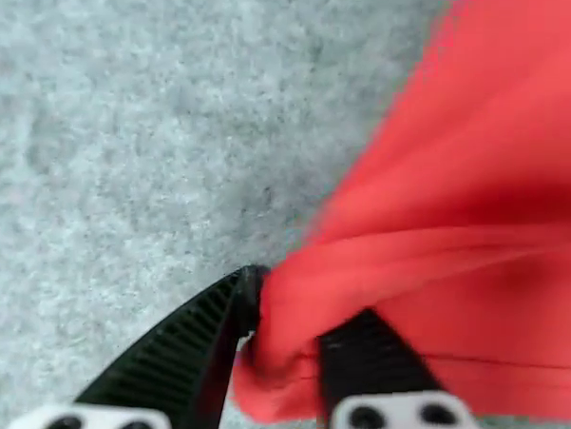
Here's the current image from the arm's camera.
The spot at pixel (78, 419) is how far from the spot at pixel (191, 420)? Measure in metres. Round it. 0.02 m.
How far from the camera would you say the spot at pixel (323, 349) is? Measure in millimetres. 99 mm.
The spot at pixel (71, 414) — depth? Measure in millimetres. 73 mm.
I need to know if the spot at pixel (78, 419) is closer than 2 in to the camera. Nope.
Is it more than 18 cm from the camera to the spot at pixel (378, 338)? Nope.
